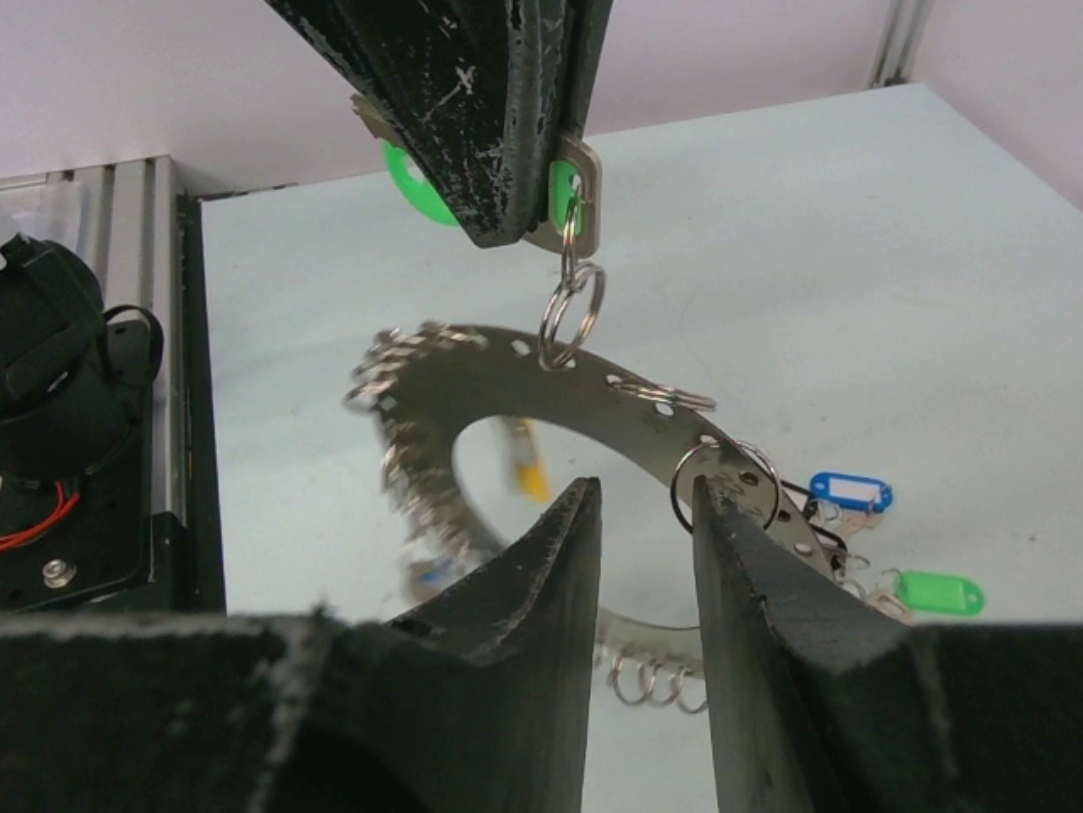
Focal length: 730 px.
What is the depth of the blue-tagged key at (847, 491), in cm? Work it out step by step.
True size ≈ 4.8 cm
Opposite edges: (812, 485), (892, 499)
Apparent size = √((892 − 812)² + (499 − 485)²) = 81 px
Depth = focal length × true size ÷ apparent size = 730 × 4.8 ÷ 81 = 43.3 cm
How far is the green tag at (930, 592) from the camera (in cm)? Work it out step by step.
True size ≈ 4.9 cm
Opposite edges: (895, 588), (983, 598)
Apparent size = √((983 − 895)² + (598 − 588)²) = 89 px
Depth = focal length × true size ÷ apparent size = 730 × 4.9 ÷ 89 = 40.2 cm
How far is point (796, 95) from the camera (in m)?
0.808
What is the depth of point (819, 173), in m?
0.651
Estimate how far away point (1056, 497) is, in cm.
44.5
